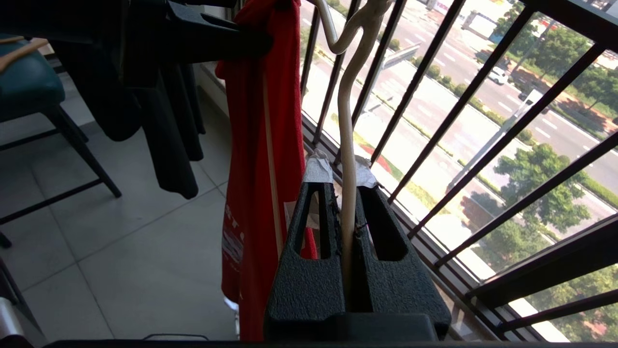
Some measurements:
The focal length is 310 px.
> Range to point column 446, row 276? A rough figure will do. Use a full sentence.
Point column 446, row 276 sits 42 inches from the camera.
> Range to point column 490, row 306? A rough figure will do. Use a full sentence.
Point column 490, row 306 sits 40 inches from the camera.
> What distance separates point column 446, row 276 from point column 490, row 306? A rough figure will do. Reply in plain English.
Straight-line distance, point column 446, row 276 to point column 490, row 306: 6 inches.
